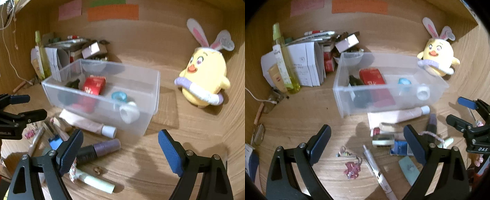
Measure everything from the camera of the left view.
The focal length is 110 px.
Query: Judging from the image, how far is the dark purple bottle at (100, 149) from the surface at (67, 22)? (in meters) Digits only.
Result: 0.532
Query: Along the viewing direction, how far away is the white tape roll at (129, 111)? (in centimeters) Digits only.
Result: 16.6
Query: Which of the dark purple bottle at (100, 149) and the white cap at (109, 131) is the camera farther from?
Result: white cap
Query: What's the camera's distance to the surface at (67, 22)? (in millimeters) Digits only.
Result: 350
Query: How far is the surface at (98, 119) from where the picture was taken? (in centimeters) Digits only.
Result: 21.1
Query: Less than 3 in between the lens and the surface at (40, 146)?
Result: No.
